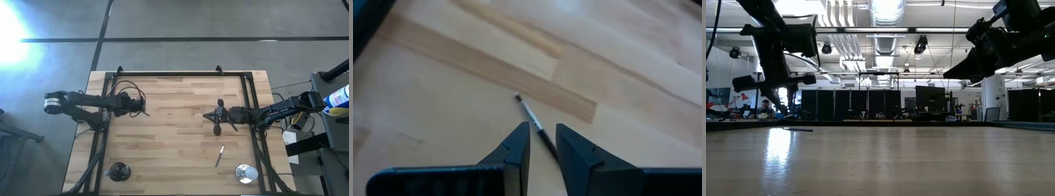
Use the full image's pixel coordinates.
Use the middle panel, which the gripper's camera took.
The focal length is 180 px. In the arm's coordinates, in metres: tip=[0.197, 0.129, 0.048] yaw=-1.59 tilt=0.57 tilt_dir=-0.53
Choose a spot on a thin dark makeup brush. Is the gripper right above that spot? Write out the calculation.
Thin dark makeup brush: pixel (528, 111)
Spot straight below the gripper: (525, 129)
Offset right in the picture ~ 0.003 m
Offset up in the picture ~ 0.015 m
Picture right, in the arm's axes = (cos(yaw), sin(yaw)) = (cos(-1.59), sin(-1.59)) = (-0.019, -1.000)
Picture up, in the arm's axes = (-sin(yaw), cos(yaw)) = (1.000, -0.019)
Move = offset right * picture right + offset up * picture up = 0.003 * (-0.019, -1.000) + 0.015 * (1.000, -0.019) = (0.015, -0.003) m
New position = tip + move = (0.197, 0.129) + (0.015, -0.003) = (0.212, 0.126) m
Distance to move = sqrt(0.015**2 + (-0.003)**2) = 0.015 m
Lined up (within 0.02 m)? 0.015 < 0.02, so yes
